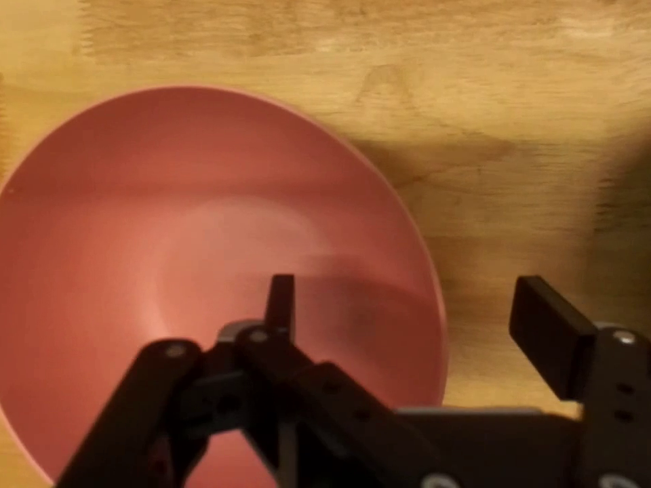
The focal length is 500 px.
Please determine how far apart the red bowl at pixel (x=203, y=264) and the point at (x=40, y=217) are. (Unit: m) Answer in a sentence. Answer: A string stretched from the red bowl at pixel (x=203, y=264) to the point at (x=40, y=217) would measure 0.073 m.
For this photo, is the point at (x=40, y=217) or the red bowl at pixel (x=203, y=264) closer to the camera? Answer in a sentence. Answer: Comparing the point at (x=40, y=217) with the red bowl at pixel (x=203, y=264), the nearer to the camera is the point at (x=40, y=217).
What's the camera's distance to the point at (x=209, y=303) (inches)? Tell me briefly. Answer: The depth of the point at (x=209, y=303) is 9.6 in.
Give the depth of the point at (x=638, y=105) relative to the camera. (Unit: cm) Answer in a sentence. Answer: Seen from the camera, the point at (x=638, y=105) lies at a depth of 20.4 cm.
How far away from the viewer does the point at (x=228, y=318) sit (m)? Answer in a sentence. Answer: The distance between the lens and the point at (x=228, y=318) is 0.244 m.
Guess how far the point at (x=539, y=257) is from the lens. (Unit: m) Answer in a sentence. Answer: The point at (x=539, y=257) has a depth from the camera of 0.220 m.
